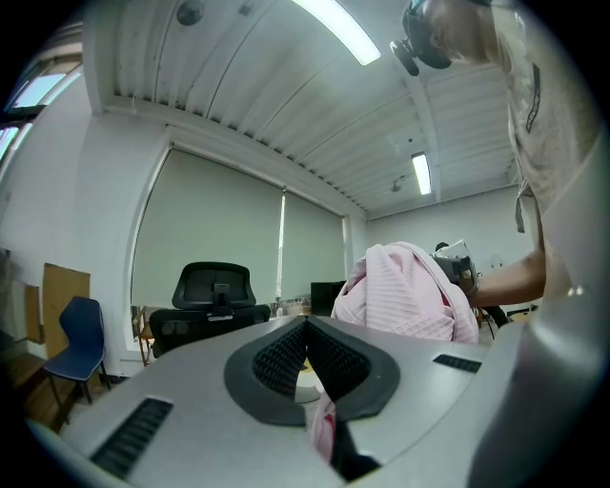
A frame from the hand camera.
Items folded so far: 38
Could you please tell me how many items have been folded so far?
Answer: 38 items
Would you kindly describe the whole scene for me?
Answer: This is a fisheye view from a gripper in a white-walled room with a ribbed ceiling and bright strip lights. A person on the right stands near a bundle of pink fabric, and another piece of pink material is seen near the gripper's dark jaws. Behind them are an office chair, a blue chair on the left and large windows covered by pale blinds.
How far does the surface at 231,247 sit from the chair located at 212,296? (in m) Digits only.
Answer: 1.32
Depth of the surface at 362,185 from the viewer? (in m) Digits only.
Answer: 2.74
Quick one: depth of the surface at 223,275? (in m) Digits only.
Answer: 0.55
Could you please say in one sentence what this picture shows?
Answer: The picture shows a gripper's wide-angle view of a room where a person is beside some pink striped fabric, with chairs and covered windows in the background.
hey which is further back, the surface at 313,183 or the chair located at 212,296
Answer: surface at 313,183
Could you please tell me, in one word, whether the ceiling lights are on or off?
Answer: On
